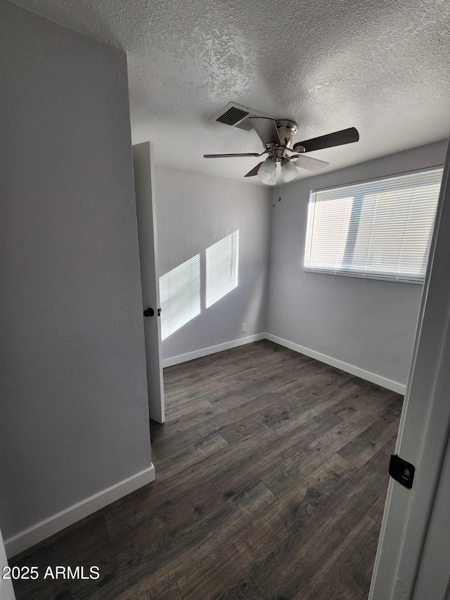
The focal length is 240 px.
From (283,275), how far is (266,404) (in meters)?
1.98

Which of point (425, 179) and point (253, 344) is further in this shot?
point (253, 344)

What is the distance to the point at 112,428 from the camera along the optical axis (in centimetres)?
140

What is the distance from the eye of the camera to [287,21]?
0.98 metres

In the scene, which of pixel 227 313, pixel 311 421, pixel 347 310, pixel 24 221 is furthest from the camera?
pixel 227 313

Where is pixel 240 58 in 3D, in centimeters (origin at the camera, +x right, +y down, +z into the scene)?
(7, -118, 117)

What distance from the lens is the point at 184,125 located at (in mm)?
1798

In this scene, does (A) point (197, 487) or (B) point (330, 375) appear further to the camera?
(B) point (330, 375)

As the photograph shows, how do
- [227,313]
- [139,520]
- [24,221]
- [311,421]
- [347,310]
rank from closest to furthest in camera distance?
1. [24,221]
2. [139,520]
3. [311,421]
4. [347,310]
5. [227,313]

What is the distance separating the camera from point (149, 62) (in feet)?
3.98

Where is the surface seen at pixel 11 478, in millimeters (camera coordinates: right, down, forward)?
(-1016, 850, 1145)

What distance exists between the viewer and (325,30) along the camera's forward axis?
3.35 ft

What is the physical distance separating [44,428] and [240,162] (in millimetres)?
2652

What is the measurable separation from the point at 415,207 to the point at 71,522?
3.55 metres

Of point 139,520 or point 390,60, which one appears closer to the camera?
point 390,60

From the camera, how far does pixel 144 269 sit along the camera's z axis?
6.22 ft

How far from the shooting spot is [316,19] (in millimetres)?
970

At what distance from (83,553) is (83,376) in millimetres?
882

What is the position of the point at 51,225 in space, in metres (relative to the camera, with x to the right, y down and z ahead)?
(-0.78, -0.34, 1.09)

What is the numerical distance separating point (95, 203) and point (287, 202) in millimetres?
2908

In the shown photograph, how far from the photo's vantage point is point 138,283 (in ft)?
4.46

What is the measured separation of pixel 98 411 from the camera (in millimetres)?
1341

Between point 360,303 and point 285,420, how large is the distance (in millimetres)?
1606
